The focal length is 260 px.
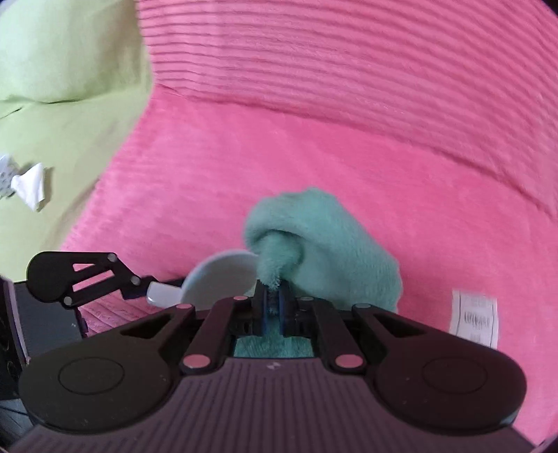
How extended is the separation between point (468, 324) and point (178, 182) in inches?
15.86

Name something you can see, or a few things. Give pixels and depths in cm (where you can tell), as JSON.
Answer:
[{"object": "blanket", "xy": [348, 122], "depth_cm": 34.9}, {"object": "white care label", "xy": [474, 319], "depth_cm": 22.6}, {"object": "cloth", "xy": [324, 244]}]

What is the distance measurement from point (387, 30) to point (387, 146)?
17.2cm

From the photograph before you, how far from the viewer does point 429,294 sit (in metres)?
0.246

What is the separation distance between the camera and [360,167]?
32.8 centimetres

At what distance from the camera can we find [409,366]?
0.051 meters

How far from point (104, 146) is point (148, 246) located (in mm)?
256

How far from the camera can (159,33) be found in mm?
303

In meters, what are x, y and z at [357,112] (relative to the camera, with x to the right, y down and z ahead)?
(0.118, -0.163, 0.330)

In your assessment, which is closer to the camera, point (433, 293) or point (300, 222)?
point (300, 222)

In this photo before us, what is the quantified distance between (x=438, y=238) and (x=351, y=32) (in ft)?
0.893

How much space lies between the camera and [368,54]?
0.254m

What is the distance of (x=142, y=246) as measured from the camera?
0.282 meters

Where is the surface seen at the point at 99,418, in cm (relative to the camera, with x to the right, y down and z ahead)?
(-3.5, 3.8, 3.2)

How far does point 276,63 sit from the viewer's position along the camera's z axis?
0.304 m

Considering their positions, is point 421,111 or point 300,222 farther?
point 421,111

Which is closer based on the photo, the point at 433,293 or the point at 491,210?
the point at 433,293

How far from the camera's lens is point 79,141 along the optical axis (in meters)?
0.405
